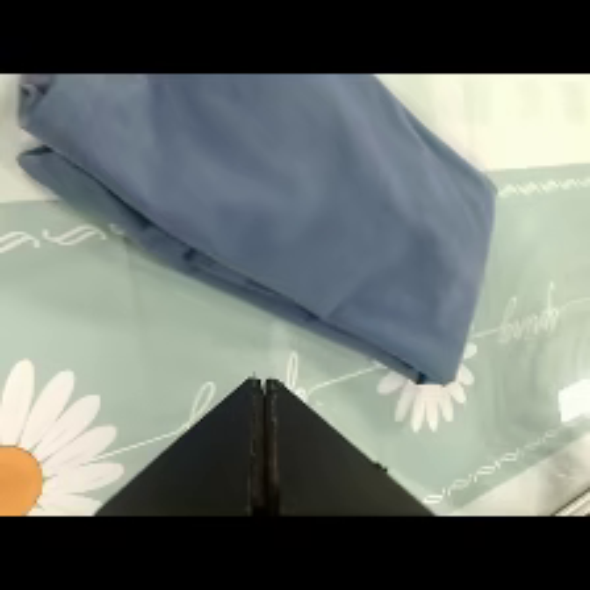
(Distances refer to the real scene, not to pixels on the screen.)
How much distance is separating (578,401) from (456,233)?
23.4 centimetres

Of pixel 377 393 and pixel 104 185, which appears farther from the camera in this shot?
pixel 377 393

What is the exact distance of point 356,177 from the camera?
0.427 m

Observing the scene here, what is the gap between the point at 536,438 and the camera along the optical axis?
55.6 centimetres

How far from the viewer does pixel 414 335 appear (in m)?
0.460

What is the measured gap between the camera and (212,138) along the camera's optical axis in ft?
1.183

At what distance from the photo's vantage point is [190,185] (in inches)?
13.90

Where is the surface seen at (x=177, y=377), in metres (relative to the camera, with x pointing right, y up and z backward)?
(-0.054, -0.040, -0.349)

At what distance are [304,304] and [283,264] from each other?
2.9cm

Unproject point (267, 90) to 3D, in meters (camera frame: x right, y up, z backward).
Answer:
(-0.005, 0.130, -0.383)

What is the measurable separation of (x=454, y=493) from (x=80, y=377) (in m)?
0.313

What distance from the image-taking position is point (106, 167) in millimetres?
323

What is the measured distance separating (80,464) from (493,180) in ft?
1.270

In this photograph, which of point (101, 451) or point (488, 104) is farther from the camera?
point (488, 104)

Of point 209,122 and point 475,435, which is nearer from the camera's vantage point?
point 209,122

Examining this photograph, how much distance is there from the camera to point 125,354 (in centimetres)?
33.1

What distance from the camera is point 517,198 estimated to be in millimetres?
537

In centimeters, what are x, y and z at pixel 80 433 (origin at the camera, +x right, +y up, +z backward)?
(-9.8, -6.4, -31.7)

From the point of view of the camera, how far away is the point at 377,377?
440mm

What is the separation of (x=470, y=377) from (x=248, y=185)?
0.814 ft

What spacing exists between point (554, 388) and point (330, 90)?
346 millimetres
